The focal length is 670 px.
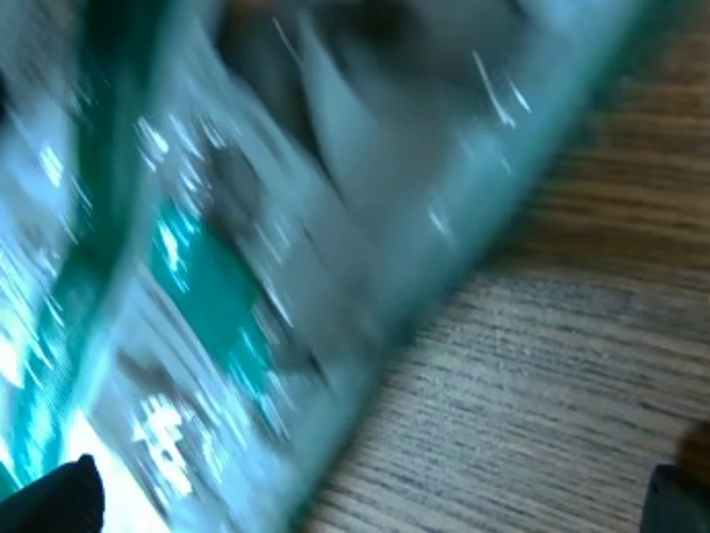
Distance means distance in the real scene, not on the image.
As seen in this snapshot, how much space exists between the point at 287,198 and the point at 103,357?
0.267ft

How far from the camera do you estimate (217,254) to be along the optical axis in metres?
0.13

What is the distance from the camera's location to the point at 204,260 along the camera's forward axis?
0.14 meters

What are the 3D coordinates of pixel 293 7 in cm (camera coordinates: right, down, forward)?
(-1.0, -4.1, 10.4)

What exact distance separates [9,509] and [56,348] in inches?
4.45

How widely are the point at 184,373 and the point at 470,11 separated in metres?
0.10

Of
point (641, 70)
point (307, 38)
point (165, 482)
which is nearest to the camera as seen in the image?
point (641, 70)

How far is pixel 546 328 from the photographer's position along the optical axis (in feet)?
0.33

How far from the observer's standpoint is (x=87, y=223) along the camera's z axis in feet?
0.51

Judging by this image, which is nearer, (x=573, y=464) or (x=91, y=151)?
(x=573, y=464)

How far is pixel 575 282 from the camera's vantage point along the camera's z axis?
95 millimetres

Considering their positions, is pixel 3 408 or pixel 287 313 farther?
pixel 3 408

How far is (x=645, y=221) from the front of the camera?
86 millimetres

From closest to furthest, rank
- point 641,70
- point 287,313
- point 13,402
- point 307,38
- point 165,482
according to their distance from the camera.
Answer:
1. point 641,70
2. point 307,38
3. point 287,313
4. point 165,482
5. point 13,402

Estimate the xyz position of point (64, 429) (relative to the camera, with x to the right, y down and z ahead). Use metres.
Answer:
(-0.084, 0.047, 0.197)

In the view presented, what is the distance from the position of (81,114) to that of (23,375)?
3.75 inches

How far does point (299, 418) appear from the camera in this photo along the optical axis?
13.8 centimetres

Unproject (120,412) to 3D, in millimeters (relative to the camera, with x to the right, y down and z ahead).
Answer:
(-61, 38, 176)

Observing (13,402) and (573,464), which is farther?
(13,402)

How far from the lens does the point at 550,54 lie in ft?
0.28

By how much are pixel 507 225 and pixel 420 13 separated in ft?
0.11

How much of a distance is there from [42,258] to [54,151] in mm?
32

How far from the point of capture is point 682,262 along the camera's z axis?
0.280ft
